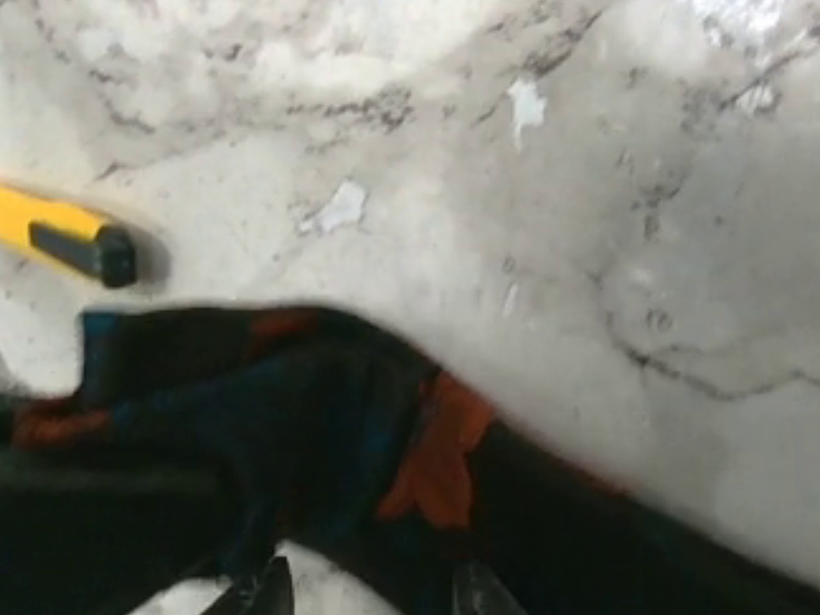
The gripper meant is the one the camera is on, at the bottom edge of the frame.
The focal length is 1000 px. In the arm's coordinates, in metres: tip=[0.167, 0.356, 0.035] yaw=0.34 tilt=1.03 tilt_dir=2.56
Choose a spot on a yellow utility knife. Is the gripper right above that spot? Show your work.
Yellow utility knife: at (57, 235)
Going straight down, the gripper lands at: (467, 565)
Gap right in the picture ≈ -0.106 m
Gap up in the picture ≈ 0.062 m
Picture right, in the arm's axes = (cos(yaw), sin(yaw)) = (cos(0.34), sin(0.34)) = (0.943, 0.333)
Picture up, in the arm's axes = (-sin(yaw), cos(yaw)) = (-0.333, 0.943)
Move = gap right · picture right + gap up · picture up = -0.106 · (0.943, 0.333) + 0.062 · (-0.333, 0.943) = (-0.121, 0.023) m
Target = tip + move = (0.167, 0.356) + (-0.121, 0.023) = (0.046, 0.379) m
Distance to move = √((-0.121)² + 0.023²) = 0.123 m
Lined up (within 0.02 m)? 0.123 ≥ 0.02, so no
